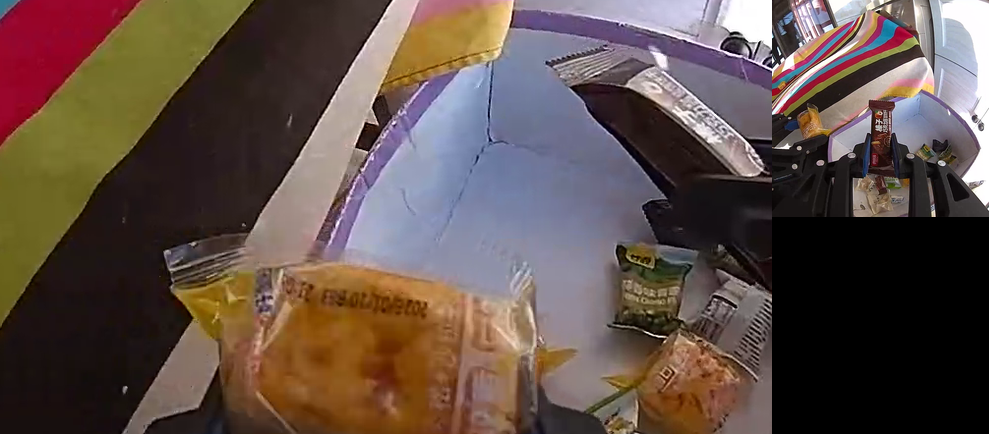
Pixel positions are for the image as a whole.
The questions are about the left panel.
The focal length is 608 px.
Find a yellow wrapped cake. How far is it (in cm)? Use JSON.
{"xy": [379, 384], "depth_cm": 9.3}
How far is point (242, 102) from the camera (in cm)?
15.7
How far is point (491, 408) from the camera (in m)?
0.09
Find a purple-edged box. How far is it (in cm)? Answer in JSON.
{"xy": [438, 179], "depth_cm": 35.4}
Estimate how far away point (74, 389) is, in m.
0.12
